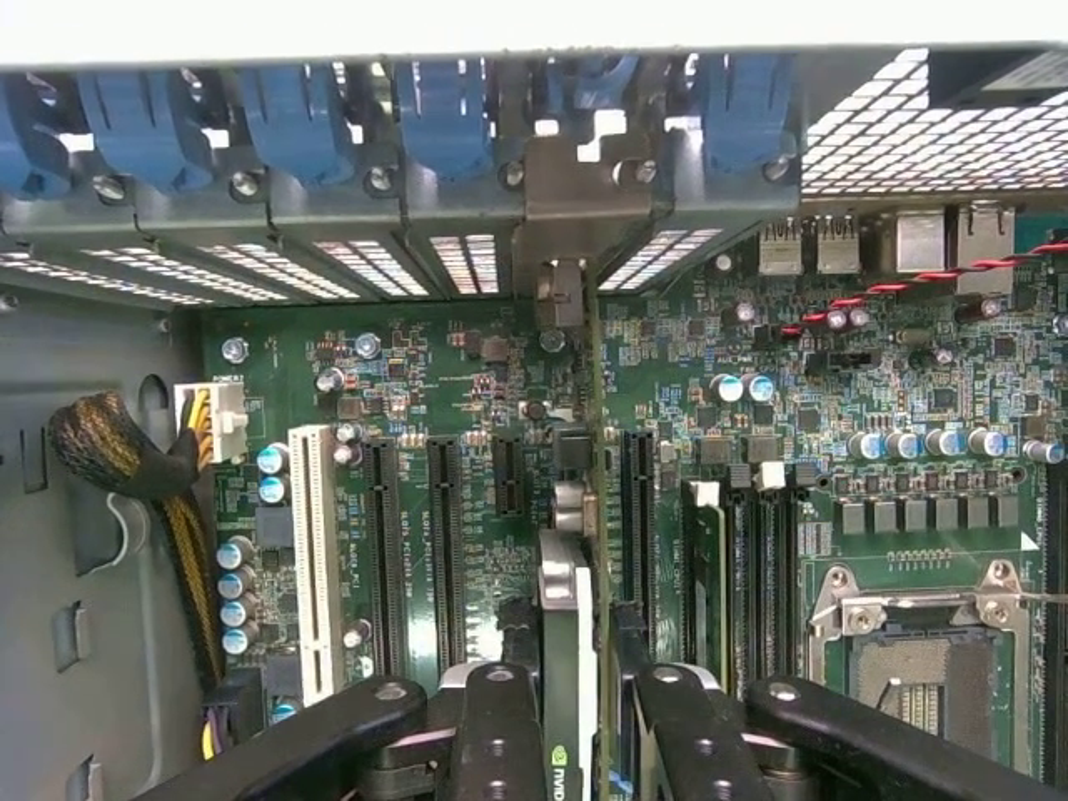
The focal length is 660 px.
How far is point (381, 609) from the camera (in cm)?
21.2
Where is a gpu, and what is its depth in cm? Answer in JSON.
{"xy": [564, 609], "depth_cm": 14.6}
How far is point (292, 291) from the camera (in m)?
0.178
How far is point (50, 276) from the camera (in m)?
0.133
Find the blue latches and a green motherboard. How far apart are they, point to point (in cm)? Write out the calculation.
Blue latches: pixel (443, 117), depth ≈ 8.7 cm
Green motherboard: pixel (418, 382), depth ≈ 21.0 cm
Offset across the image ≈ 3.9 cm
Depth offset = 21.0 − 8.7 = 12.3 cm
Total distance = √(offset across the image² + depth offset²) = √(3.9² + 12.3²) = 12.9 cm
